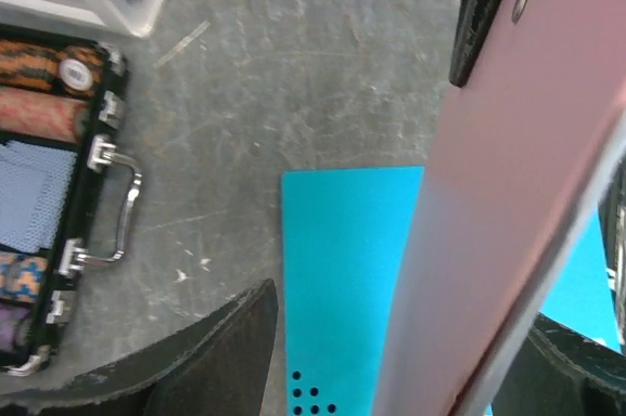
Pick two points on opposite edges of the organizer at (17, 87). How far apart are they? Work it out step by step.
Real size ≈ 30.8 cm
Edge pixels: (28, 29), (28, 374)
Size in the image = 374 - 29 = 345 px
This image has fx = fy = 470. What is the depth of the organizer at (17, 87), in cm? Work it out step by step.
Distance = focal length · real size / size in the image = 470 · 30.8 / 345 = 42.0 cm
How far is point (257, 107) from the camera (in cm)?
46.3
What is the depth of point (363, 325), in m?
0.43
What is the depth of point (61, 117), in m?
0.41
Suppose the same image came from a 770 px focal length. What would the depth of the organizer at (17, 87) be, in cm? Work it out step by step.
Distance = focal length · real size / size in the image = 770 · 30.8 / 345 = 68.7 cm
